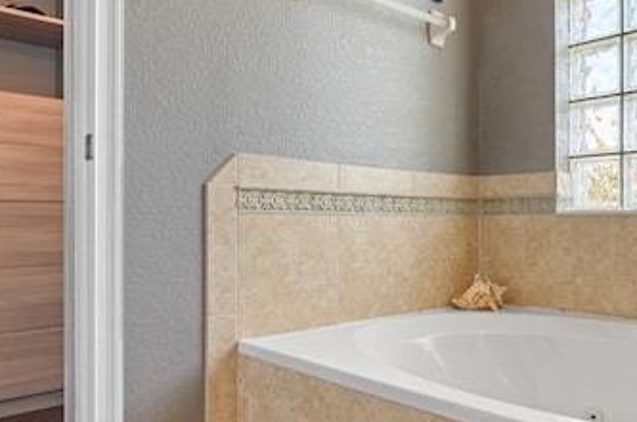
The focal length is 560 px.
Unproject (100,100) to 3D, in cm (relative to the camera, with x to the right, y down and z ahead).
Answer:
(-50, -26, 145)

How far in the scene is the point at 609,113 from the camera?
1.94 meters

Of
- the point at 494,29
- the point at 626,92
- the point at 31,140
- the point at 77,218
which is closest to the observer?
the point at 77,218

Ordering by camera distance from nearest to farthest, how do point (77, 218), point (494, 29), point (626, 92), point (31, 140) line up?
1. point (77, 218)
2. point (626, 92)
3. point (494, 29)
4. point (31, 140)

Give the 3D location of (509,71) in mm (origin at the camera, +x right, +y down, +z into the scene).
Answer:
(773, -563, 2160)

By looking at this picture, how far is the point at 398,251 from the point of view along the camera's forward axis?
1.98m

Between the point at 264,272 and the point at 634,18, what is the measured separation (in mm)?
1573

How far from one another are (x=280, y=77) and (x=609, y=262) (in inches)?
48.9

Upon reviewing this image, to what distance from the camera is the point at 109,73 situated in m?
1.45

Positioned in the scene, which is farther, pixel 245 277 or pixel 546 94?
pixel 546 94

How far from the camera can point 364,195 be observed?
74.5 inches

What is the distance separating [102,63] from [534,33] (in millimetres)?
1509

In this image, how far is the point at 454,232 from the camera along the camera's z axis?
2.17 m

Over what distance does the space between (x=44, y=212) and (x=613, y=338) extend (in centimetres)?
235

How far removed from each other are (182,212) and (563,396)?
1.25 metres

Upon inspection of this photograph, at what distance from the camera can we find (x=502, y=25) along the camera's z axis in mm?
2193

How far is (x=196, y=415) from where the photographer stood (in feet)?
5.12

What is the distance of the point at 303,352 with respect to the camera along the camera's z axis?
4.69 ft

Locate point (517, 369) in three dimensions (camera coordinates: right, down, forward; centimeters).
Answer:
(65, 51, 172)

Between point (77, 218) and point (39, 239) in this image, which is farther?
point (39, 239)

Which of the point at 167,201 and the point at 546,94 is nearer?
the point at 167,201

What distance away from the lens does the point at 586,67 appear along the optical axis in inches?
79.7

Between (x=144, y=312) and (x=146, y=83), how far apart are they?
572mm
